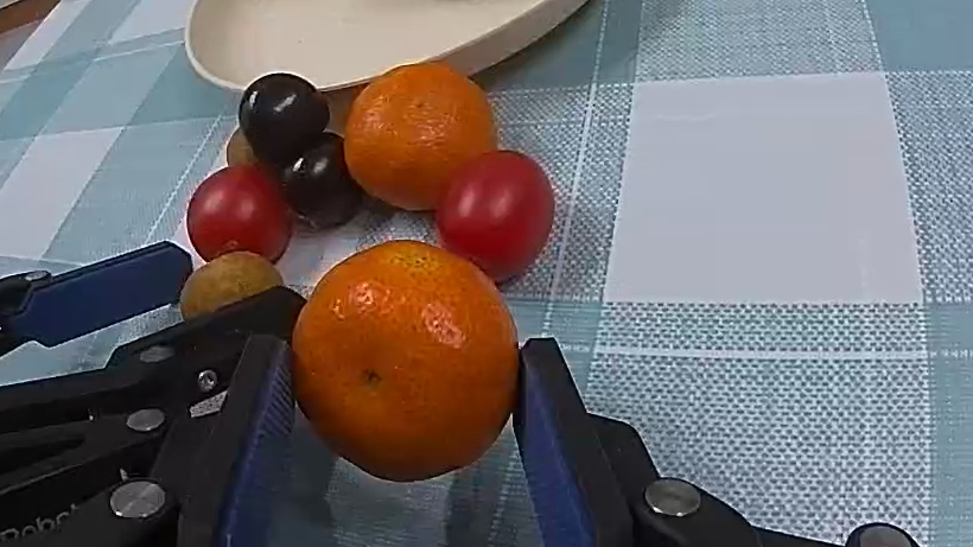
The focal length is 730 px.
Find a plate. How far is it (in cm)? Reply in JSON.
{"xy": [363, 19], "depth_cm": 28.7}
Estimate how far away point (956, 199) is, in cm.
13.9
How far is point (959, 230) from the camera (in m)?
0.134
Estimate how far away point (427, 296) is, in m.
0.114
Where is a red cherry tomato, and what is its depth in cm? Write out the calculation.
Location: (495, 207)
Edges: (451, 180), (546, 239)
Apparent size = √((546 − 451)² + (239 − 180)²) = 112 px
Actual size ≈ 2.6 cm
Distance = focal length × actual size ÷ apparent size = 730 × 2.6 ÷ 112 = 16.9 cm
